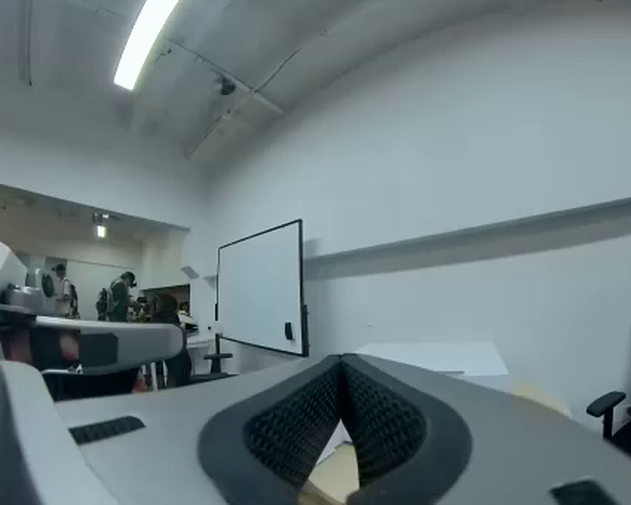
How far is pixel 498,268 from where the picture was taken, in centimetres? 92.0 cm.
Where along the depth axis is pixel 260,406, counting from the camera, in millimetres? 66 mm.
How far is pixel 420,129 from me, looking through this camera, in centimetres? 115.5 cm.
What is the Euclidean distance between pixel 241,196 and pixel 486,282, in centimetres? 227.7 cm.
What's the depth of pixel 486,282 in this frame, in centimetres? 95.2 cm.
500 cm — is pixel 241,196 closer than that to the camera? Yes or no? Yes.
